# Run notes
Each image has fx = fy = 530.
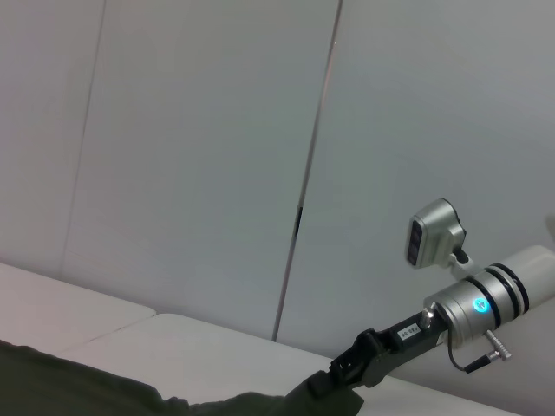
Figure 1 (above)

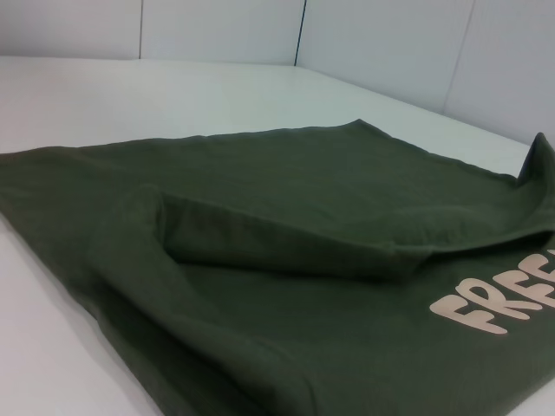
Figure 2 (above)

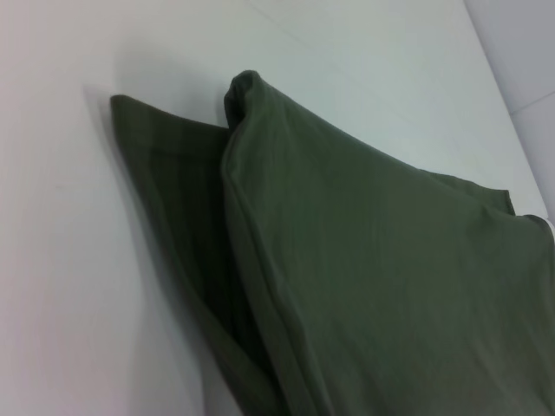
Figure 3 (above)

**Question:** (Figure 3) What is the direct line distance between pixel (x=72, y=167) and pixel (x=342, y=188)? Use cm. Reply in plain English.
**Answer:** approx 15.5 cm

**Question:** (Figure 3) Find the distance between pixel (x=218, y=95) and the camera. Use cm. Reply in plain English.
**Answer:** The depth is 27.8 cm.

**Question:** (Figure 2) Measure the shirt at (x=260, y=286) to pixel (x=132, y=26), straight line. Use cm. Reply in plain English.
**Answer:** ~76.0 cm

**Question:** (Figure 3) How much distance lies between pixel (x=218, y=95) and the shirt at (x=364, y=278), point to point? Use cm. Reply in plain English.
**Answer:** Somewhere around 12.7 cm.

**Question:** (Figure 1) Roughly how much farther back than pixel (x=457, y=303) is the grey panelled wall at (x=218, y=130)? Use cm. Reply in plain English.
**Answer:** About 31.8 cm.

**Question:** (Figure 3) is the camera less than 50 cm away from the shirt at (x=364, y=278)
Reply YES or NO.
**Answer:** YES.

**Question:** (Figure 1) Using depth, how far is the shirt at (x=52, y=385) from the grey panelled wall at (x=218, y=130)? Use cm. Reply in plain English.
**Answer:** About 44.7 cm.

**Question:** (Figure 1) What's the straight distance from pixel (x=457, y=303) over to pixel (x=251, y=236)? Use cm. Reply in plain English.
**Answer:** That's roughly 37.3 cm.

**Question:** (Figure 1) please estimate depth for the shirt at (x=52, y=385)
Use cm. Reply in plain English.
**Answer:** Approximately 50.9 cm.

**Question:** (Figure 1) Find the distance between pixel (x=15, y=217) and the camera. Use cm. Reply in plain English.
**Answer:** Somewhere near 93.3 cm.

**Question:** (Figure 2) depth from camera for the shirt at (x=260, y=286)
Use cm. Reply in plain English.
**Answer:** Somewhere near 32.4 cm.

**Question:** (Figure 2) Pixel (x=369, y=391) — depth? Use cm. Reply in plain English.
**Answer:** 25.3 cm from the camera.

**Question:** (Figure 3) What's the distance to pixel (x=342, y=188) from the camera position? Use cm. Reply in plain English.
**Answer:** 29.8 cm, roughly.

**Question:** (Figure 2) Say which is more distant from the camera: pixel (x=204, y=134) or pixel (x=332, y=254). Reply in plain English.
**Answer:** It would be pixel (x=204, y=134).

